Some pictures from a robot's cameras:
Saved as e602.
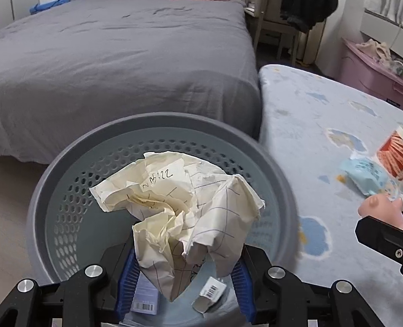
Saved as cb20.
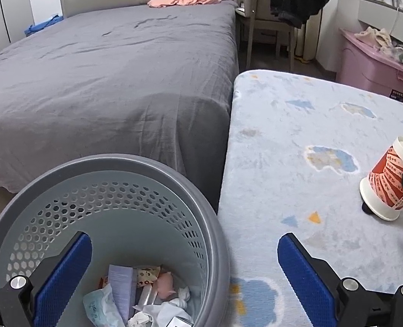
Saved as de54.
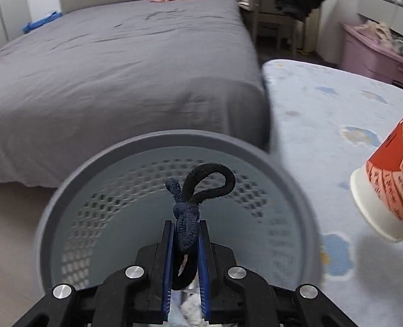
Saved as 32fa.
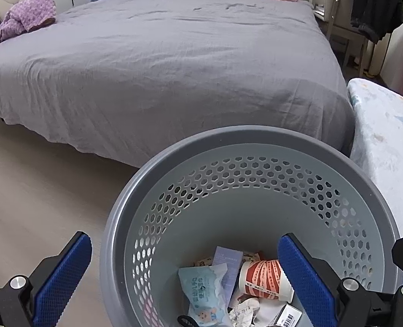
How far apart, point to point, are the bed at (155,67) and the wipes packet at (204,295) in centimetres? About 37.8cm apart.
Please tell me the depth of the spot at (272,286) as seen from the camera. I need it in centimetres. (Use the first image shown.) It's about 7.2cm away.
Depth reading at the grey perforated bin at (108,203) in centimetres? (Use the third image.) About 28.0cm from the camera.
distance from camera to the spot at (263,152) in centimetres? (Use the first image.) I'd say 25.7cm.
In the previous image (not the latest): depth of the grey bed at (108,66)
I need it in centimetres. 41.2cm, roughly.
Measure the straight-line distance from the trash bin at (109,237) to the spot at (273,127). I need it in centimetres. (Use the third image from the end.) approx 30.5cm
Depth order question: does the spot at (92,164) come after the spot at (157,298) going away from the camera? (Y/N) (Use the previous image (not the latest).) Y
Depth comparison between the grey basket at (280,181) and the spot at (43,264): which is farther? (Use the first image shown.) the grey basket at (280,181)
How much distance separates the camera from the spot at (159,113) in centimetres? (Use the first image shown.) I'd estimate 29.6cm.
